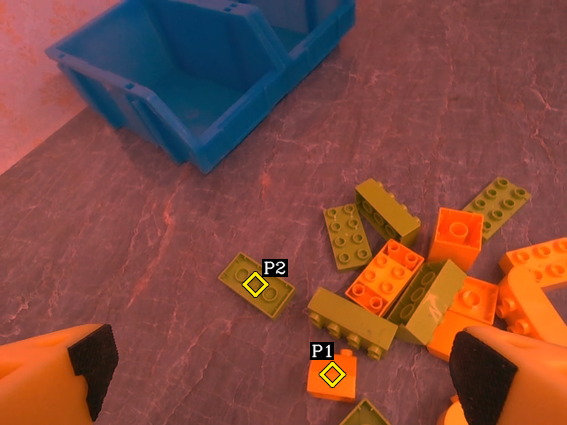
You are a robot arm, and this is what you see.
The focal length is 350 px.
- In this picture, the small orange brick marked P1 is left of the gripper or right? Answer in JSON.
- {"answer": "right"}
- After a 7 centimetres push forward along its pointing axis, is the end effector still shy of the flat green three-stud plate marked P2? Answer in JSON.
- {"answer": true}
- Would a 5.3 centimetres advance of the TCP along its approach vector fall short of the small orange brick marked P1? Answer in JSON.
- {"answer": true}
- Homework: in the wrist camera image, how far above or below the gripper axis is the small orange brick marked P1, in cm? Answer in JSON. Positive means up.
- {"up_cm": -12.7}
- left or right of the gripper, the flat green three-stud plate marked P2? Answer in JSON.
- {"answer": "left"}
